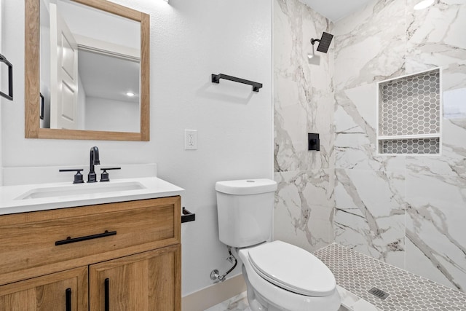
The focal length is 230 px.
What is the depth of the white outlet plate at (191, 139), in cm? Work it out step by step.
Edges: (190, 129), (190, 150)
Physical size ~ 12.8 cm
Size in pixels = 150 - 129 = 21 px
Depth = focal length * physical size / size in pixels = 230 * 12.8 / 21 = 140.2 cm
